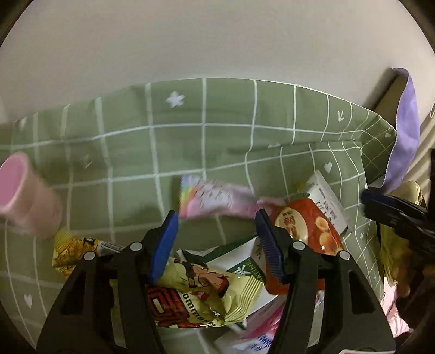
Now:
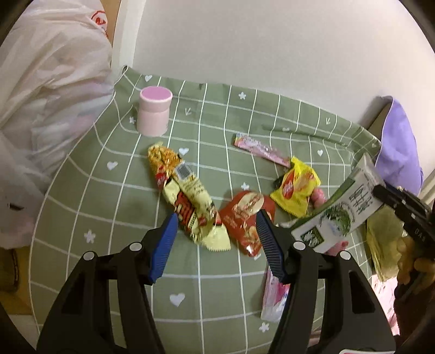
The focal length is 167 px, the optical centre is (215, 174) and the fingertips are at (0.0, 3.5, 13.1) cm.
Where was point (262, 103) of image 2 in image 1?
[221, 104]
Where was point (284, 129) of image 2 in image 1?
[270, 146]
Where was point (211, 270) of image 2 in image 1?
out of view
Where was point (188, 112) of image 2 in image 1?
[86, 163]
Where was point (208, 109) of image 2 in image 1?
[118, 144]
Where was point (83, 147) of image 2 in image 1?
out of view
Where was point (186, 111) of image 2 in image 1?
[83, 163]
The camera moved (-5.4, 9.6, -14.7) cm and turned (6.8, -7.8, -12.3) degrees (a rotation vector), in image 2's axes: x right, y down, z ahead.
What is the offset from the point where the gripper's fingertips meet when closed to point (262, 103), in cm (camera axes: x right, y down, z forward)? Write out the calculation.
Match in image 1: (221, 104)
Lens distortion: too large to triangulate
Depth ≈ 29.2 cm
Right of the camera ≈ 9.1 cm
Down from the camera ≈ -13.8 cm
Offset = (right, down, depth) − fingertips = (9.1, -13.8, 29.2) − (0.0, 3.5, 13.1) = (9.1, -17.3, 16.1) cm
Between the fingers? no
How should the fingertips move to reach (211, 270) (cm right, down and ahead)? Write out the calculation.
Match in image 1: out of view, so can't triangulate
Depth ≈ 15.8 cm
Right of the camera ≈ -0.5 cm
Down from the camera ≈ 10.3 cm
Offset = (right, down, depth) − fingertips = (-0.5, 10.3, 15.8) − (0.0, 3.5, 13.1) = (-0.5, 6.8, 2.7) cm
Between the fingers? no
